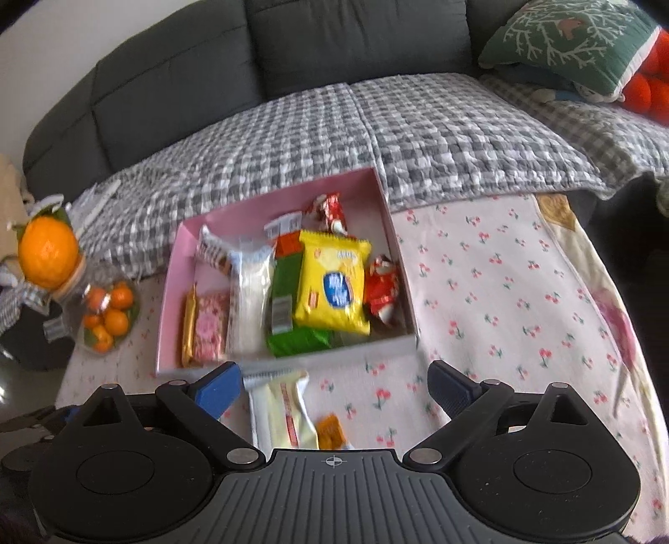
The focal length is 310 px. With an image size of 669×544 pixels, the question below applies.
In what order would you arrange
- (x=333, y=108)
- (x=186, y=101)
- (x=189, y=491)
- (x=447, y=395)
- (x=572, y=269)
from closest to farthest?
(x=189, y=491) → (x=447, y=395) → (x=572, y=269) → (x=333, y=108) → (x=186, y=101)

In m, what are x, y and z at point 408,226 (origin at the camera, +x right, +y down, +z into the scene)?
(0.088, -0.075, 0.362)

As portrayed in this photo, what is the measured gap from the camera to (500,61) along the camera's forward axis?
51.5 cm

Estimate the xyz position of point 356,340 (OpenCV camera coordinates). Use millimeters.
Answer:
(18, 44, 264)

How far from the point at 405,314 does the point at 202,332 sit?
0.661ft

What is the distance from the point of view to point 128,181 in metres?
0.680

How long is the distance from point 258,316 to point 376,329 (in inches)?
4.22

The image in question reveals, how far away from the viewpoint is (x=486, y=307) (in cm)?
27.6

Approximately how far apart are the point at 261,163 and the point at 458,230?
28.6 cm

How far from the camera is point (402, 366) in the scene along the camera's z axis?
0.863 feet

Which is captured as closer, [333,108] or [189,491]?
[189,491]

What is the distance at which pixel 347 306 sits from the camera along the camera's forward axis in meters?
0.247

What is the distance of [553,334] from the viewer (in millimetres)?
237

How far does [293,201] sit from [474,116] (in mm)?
316

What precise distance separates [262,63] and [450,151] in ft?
2.032

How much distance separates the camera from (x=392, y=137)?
39.5 cm

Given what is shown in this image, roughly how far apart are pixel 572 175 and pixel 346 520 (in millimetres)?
464

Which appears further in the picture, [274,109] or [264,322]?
[274,109]

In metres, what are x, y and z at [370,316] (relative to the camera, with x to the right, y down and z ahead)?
(0.029, 0.023, 0.257)

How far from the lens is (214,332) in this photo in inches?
11.69

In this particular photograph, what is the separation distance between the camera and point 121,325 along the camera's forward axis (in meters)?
0.371

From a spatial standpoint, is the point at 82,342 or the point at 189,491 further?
the point at 82,342

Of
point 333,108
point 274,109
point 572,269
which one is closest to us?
point 572,269
